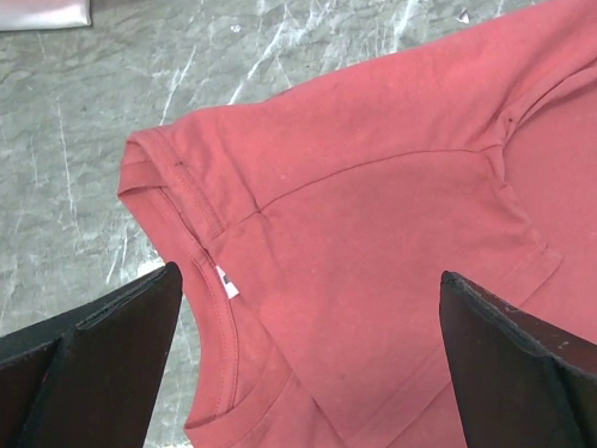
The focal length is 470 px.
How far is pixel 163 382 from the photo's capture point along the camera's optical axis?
0.319 meters

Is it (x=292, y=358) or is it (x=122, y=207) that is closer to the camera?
(x=292, y=358)

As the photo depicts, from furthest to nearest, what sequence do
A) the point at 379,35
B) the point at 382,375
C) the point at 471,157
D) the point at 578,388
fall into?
the point at 379,35
the point at 471,157
the point at 382,375
the point at 578,388

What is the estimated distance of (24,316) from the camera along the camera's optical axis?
1.085ft

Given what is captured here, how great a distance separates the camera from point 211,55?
35.9 centimetres

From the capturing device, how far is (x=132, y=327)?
0.381ft

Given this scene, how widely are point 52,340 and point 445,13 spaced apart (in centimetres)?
36.4

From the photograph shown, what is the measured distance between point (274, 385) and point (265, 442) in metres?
0.036

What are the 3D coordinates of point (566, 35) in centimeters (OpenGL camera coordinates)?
(20.1, 14.1, -33.6)

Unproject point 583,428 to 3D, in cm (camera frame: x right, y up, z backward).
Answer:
(4.0, -2.9, -6.3)

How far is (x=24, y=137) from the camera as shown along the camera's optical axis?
354 mm

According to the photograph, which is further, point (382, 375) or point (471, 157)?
point (471, 157)

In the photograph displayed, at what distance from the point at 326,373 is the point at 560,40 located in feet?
0.974

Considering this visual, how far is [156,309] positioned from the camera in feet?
0.432

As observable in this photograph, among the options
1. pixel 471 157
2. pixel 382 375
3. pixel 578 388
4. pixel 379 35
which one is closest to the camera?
pixel 578 388

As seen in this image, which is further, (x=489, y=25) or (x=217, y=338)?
(x=489, y=25)

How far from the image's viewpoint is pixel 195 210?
0.334 metres

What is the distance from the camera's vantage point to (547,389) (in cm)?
7.4

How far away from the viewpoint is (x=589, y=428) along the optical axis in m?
0.061

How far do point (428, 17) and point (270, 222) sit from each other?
202mm

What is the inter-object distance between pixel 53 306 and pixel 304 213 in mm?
184

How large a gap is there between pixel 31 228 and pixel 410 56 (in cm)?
30.1

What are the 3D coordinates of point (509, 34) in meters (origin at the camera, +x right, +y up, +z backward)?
(0.157, 0.142, -0.339)
